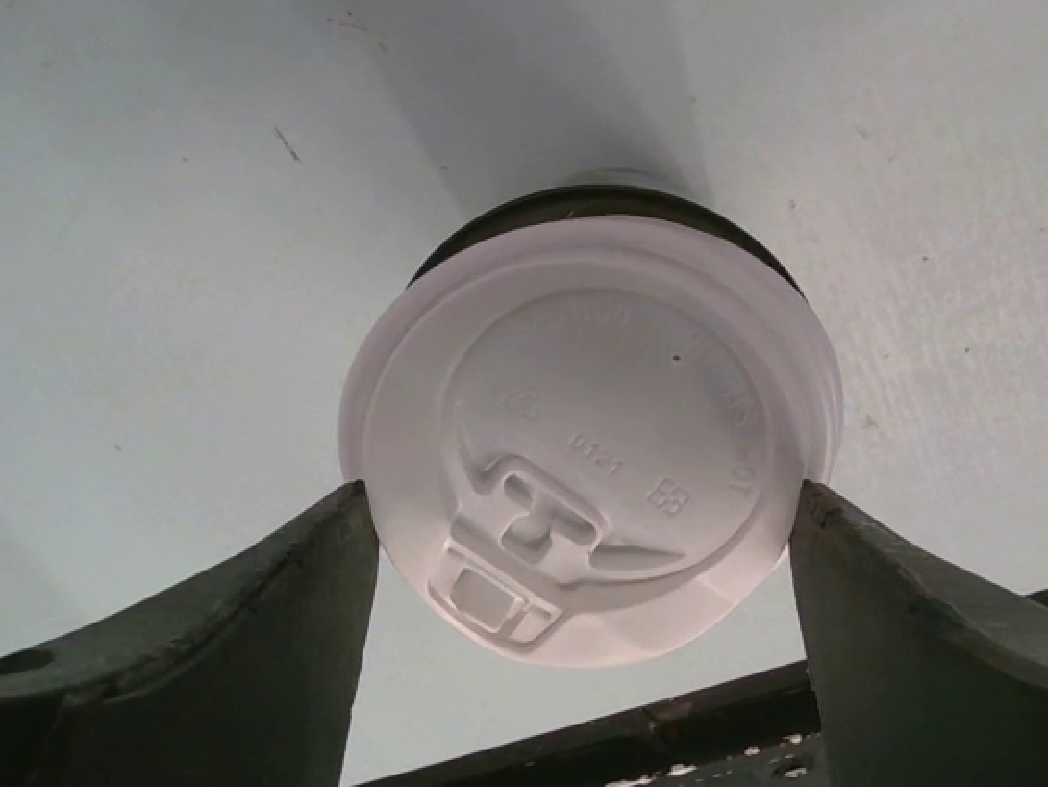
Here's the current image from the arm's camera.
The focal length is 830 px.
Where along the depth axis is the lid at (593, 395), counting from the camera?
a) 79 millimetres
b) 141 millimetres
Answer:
b)
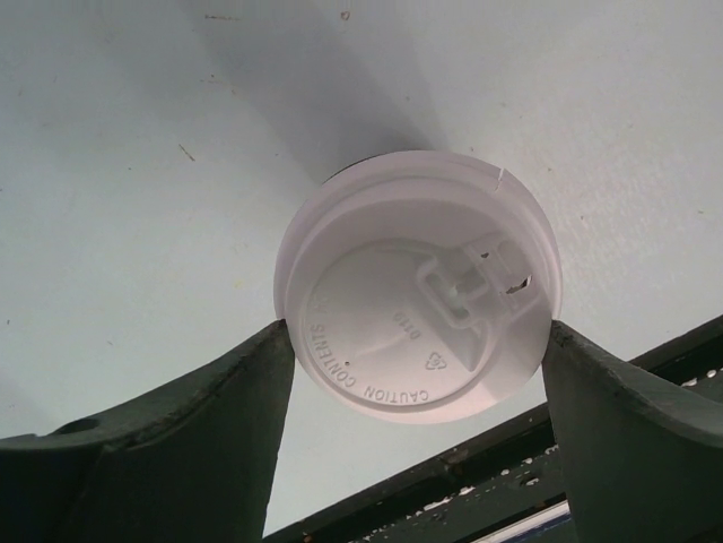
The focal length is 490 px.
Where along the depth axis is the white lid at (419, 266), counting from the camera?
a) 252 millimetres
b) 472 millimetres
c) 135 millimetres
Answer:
c)
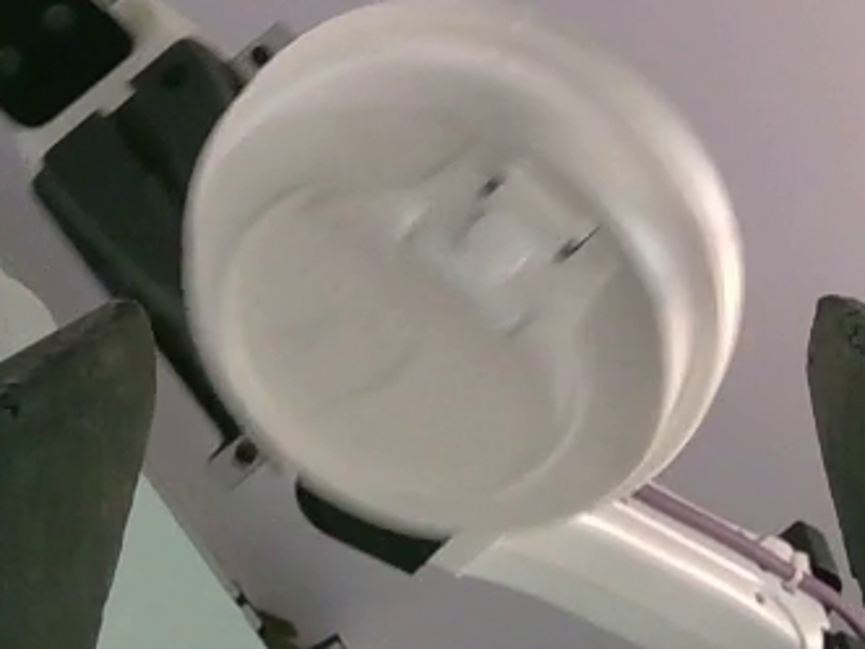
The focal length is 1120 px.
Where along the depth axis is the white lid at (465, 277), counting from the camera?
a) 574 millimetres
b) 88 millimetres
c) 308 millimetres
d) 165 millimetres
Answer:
d)
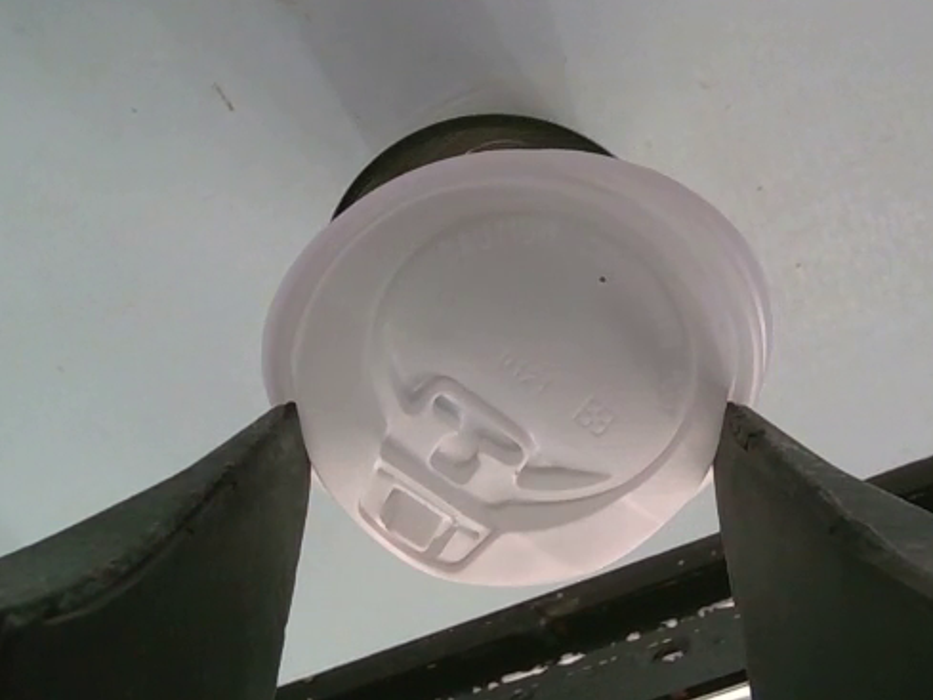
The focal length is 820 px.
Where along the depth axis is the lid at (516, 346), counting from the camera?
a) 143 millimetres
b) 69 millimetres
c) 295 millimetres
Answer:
a)
